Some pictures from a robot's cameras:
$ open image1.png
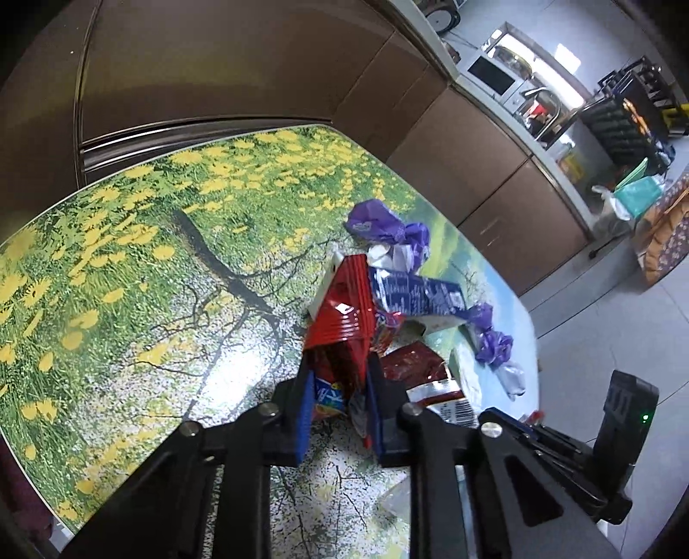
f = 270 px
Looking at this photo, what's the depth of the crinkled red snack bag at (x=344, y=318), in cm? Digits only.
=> 10.0
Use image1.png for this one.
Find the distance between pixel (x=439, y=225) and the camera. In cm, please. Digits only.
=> 41.8
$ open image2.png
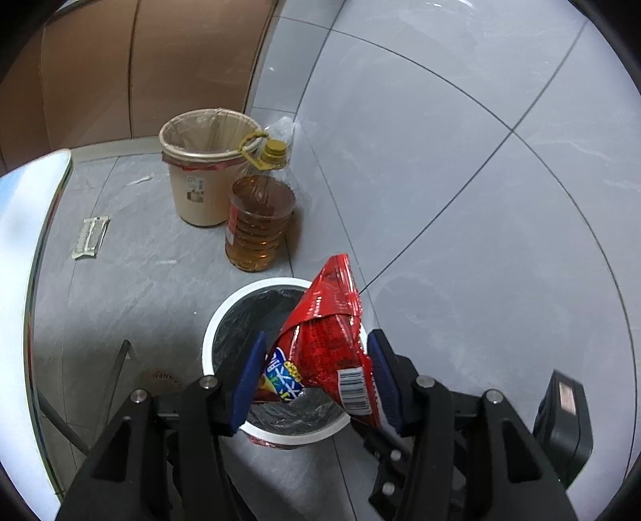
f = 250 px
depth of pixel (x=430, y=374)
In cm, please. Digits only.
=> 25.7
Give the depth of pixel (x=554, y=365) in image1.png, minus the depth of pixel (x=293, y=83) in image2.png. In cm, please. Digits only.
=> 15.3
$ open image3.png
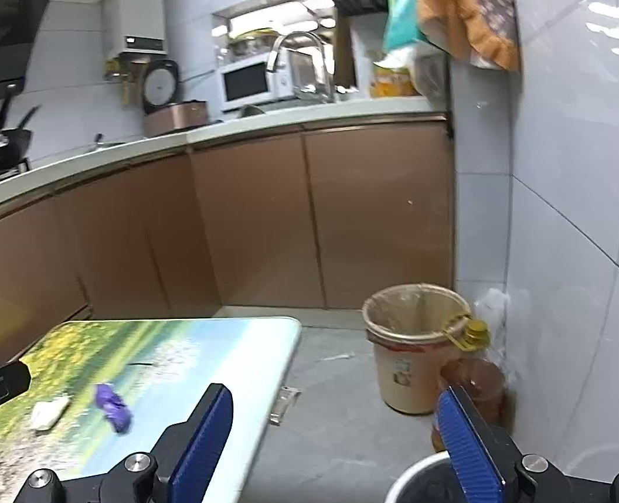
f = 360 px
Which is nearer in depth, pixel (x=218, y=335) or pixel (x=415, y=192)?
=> pixel (x=218, y=335)
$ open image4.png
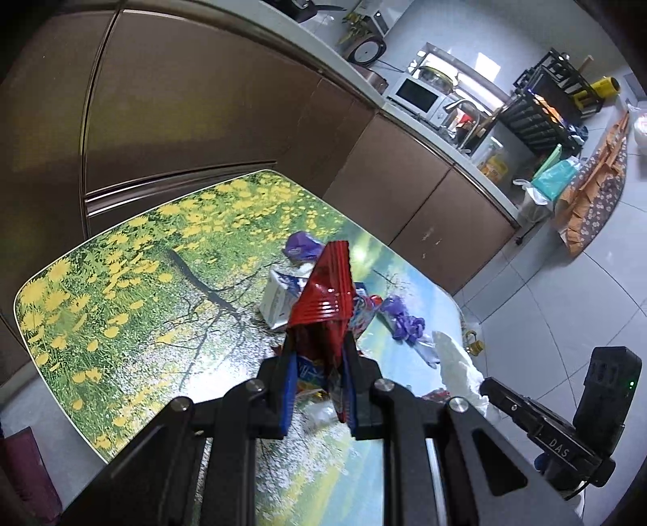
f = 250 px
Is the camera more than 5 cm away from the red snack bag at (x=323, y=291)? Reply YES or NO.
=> YES
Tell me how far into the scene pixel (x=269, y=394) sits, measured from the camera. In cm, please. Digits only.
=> 7.4
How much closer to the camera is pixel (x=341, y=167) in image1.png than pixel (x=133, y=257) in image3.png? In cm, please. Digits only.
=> 66.6
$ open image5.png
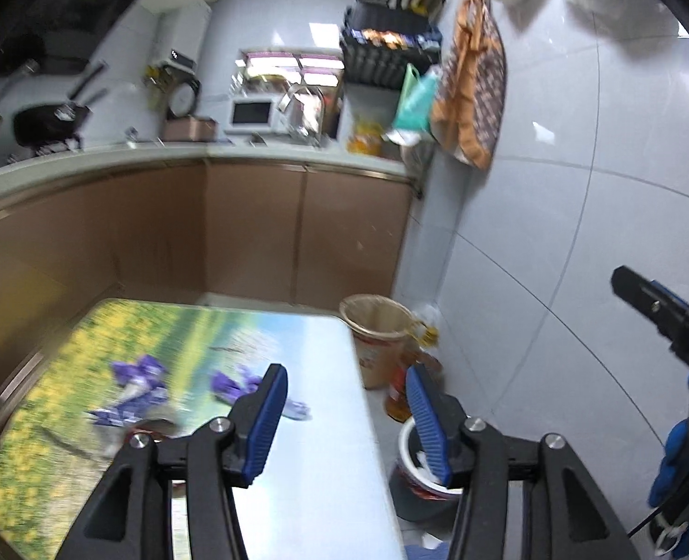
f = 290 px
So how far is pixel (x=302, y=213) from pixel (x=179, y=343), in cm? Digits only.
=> 84.1
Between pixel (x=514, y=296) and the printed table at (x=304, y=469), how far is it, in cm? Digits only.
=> 59.4
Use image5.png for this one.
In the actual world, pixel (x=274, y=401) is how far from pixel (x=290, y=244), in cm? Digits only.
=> 117.9
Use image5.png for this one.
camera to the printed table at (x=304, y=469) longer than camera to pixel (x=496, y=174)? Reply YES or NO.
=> NO
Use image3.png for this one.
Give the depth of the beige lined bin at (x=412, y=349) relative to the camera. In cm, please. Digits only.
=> 77.2
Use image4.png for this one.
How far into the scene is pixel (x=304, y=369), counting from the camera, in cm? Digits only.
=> 10.7
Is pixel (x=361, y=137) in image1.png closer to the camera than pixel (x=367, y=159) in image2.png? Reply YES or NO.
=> NO
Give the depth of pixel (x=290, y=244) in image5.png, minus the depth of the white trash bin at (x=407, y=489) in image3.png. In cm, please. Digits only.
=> 80.1
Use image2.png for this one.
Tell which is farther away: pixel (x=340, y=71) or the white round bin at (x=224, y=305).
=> pixel (x=340, y=71)
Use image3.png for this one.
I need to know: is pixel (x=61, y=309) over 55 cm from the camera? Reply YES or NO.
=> YES
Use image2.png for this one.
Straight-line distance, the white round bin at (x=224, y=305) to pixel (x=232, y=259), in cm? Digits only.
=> 33.4
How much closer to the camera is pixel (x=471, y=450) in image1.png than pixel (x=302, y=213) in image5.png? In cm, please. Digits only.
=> 111.9
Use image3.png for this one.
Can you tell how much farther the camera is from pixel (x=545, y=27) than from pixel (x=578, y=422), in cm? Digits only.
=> 7.8
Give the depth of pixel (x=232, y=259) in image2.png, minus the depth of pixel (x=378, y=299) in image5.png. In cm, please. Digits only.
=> -49.3
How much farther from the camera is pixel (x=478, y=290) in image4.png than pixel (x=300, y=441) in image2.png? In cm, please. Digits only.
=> 74.3
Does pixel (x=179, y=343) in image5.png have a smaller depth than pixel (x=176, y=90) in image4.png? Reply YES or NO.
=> NO
